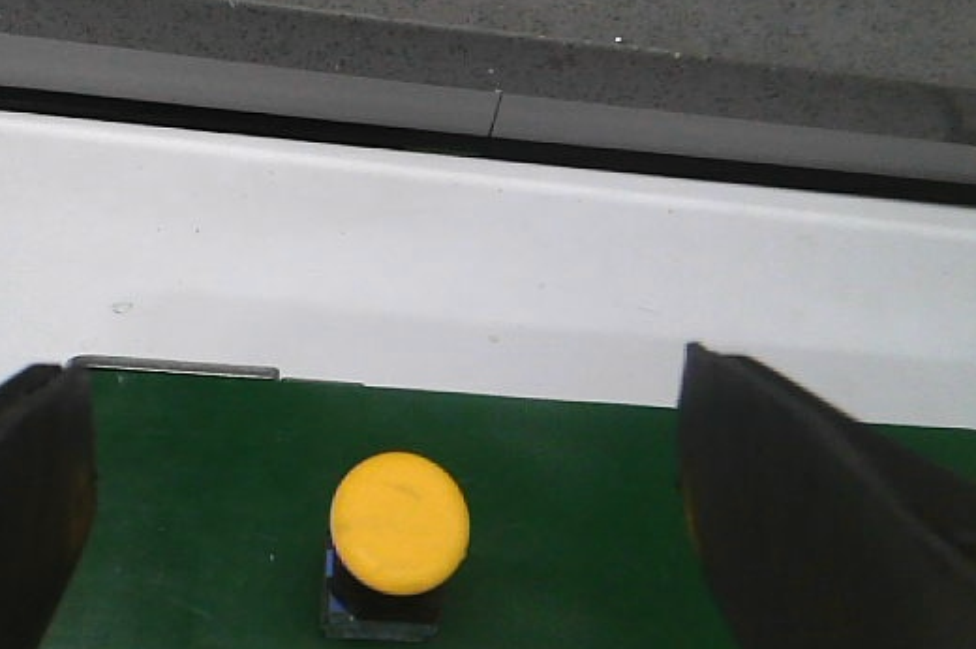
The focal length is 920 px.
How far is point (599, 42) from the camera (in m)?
0.449
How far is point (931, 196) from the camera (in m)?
0.540
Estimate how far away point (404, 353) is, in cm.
43.8
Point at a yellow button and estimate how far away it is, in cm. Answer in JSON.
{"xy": [396, 518], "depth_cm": 25.2}
